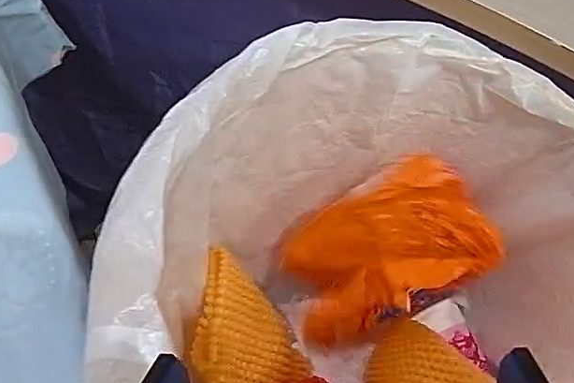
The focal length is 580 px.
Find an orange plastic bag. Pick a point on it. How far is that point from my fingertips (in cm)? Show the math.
Where the fingertips would meet: pixel (339, 356), depth ≈ 13.1 cm
Orange plastic bag: pixel (397, 238), depth ≈ 30.6 cm
Forward = object depth - fingertip depth = 30.6 - 13.1 = 17.5 cm
Right of the fingertips ≈ 3.1 cm
Down from the fingertips ≈ -1.8 cm
Distance = √(forward² + right² + down²) = √(17.5² + 3.1² + (-1.8)²) = 17.9 cm
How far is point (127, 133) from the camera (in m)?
0.668
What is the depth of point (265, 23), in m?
0.456
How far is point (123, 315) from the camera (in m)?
0.154
